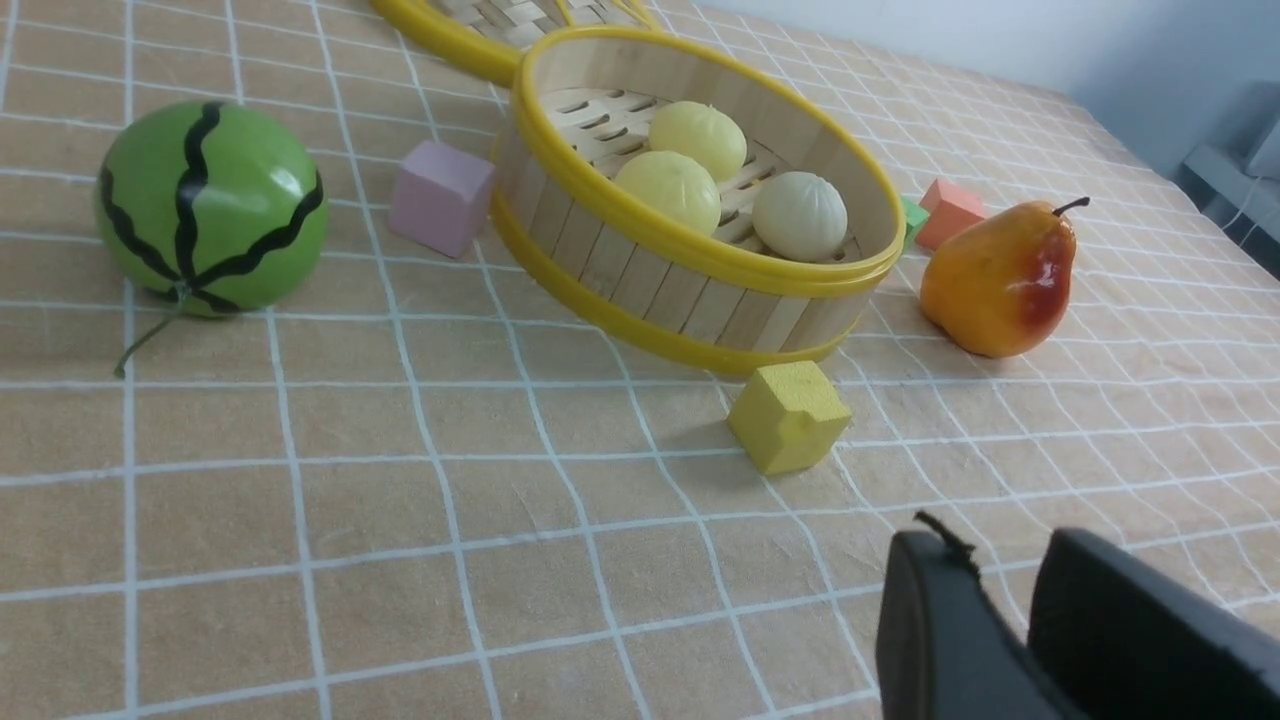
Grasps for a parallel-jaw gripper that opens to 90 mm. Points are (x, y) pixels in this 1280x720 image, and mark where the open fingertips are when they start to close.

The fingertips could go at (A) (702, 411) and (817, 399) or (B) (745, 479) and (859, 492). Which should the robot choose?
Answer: A

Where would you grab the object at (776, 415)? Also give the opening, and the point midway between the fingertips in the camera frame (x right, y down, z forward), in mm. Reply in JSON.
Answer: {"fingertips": [[706, 405], [849, 460]], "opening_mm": 72, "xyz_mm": [61, 28, 410]}

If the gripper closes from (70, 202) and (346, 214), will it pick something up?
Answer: Yes

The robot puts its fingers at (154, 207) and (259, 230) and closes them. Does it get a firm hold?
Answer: No

